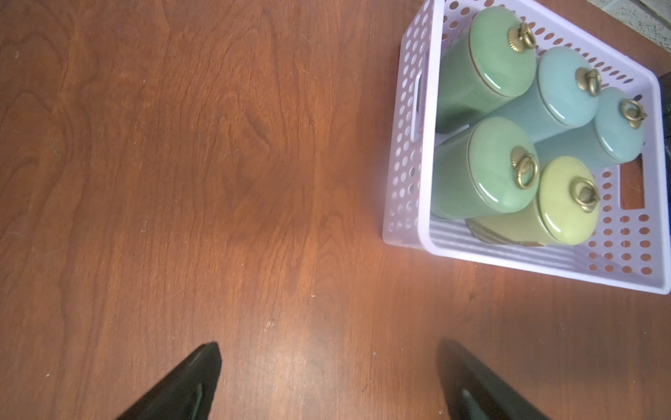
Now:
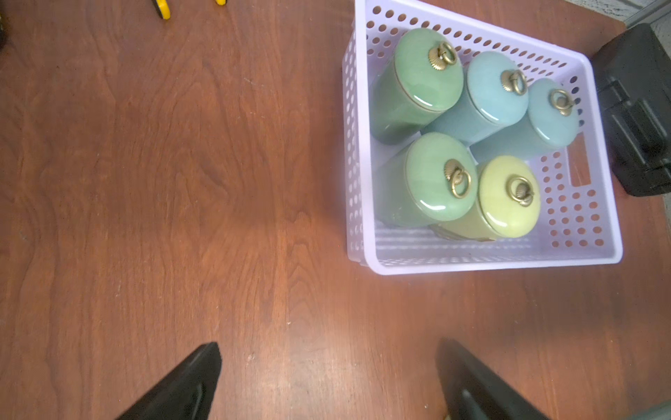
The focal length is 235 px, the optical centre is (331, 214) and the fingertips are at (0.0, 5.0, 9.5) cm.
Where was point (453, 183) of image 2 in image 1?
[519, 171]
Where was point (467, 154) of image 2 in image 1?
[532, 147]
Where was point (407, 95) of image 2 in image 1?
[477, 73]
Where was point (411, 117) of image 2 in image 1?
[474, 100]
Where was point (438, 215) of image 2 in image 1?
[495, 203]
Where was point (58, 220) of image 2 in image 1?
[93, 140]
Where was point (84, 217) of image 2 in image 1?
[121, 142]
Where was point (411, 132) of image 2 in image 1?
[464, 122]
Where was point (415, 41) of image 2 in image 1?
[494, 18]
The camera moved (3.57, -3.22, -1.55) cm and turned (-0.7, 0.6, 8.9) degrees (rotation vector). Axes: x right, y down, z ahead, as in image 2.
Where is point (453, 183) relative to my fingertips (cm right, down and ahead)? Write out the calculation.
Same point in image 1: (519, 171)
Lens distortion: small
Corrected for the turn = (519, 171) rotated by (0.7, -0.6, -8.9) degrees = (507, 140)
Shift in x = 507 - 453 = 54 px
Pixels from centre = 507 - 331 = 176 px
Depth = (focal length * move right - pixels from centre * move ahead) / shift = (235 * 3.57 - 176 * (-1.55)) / 54 = (838.95 - (-272.8)) / 54 = 1111.75 / 54 = 20.6 cm
Right of the camera ~ 10.7 cm
Down from the camera ~ -2.5 cm
From the fingertips = (right, down, depth) - fingertips = (10.7, -2.5, 20.6) - (0.0, 5.0, 9.5) = (10.7, -7.5, 11.1) cm
Would closing now pinch that exact spot? no
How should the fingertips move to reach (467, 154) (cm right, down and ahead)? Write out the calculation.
Same point in image 1: (532, 147)
Lens distortion: small
Corrected for the turn = (532, 147) rotated by (0.7, -0.6, -8.9) degrees = (516, 114)
Shift in x = 516 - 467 = 49 px
Pixels from centre = 516 - 331 = 185 px
Depth = (focal length * move right - pixels from centre * move ahead) / shift = (235 * 3.57 - 185 * (-1.55)) / 49 = (838.95 - (-286.75)) / 49 = 1125.7 / 49 = 23.0 cm
Right of the camera ~ 13.3 cm
Down from the camera ~ -5.5 cm
From the fingertips = (right, down, depth) - fingertips = (13.3, -5.5, 23.0) - (0.0, 5.0, 9.5) = (13.3, -10.5, 13.5) cm
Would closing now pinch that exact spot? no
